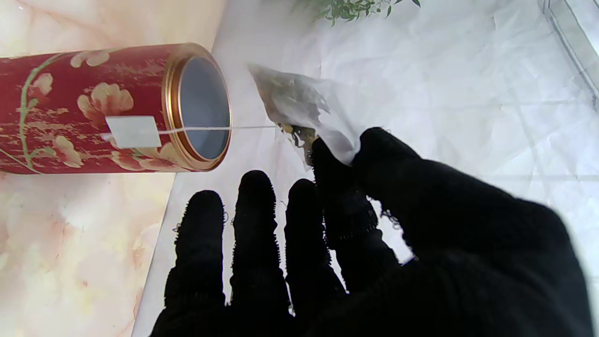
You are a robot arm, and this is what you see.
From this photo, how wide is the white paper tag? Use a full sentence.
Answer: The real width of the white paper tag is roughly 0.9 inches.
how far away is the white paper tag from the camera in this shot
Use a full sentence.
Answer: In camera coordinates, the white paper tag has a depth of 6.7 inches.
